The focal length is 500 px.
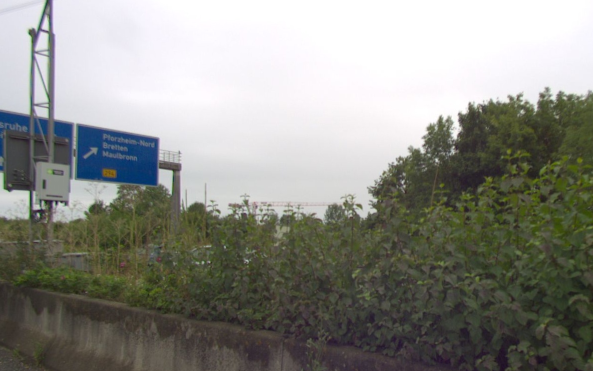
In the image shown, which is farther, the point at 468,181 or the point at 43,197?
the point at 468,181

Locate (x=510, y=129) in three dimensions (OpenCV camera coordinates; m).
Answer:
(14.31, -3.65, 32.12)

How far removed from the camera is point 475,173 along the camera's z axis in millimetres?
32775

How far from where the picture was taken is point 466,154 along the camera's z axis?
34.6m

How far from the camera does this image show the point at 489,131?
126ft

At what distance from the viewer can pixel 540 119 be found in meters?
31.1

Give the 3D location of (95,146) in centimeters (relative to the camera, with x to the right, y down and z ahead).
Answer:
(-1566, -285, 4206)

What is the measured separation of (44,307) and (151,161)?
131 ft

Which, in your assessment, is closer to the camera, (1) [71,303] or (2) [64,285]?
(1) [71,303]

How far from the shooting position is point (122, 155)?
4360 cm

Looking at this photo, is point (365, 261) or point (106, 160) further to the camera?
point (106, 160)

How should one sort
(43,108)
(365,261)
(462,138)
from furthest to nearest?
(462,138)
(43,108)
(365,261)

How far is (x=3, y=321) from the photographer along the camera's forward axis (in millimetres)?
7458

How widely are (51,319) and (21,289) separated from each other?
1284mm

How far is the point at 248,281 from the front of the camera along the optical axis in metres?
4.13

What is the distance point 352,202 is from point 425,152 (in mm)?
34445

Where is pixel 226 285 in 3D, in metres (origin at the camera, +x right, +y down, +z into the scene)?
(-0.59, 0.83, 4.30)

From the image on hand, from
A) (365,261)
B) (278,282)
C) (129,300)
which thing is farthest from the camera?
(129,300)

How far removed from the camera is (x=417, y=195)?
141 ft

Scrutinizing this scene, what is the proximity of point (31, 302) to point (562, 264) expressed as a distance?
6664 millimetres

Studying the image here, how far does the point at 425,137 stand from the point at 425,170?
235cm

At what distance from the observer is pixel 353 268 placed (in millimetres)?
3401

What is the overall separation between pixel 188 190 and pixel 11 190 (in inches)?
230
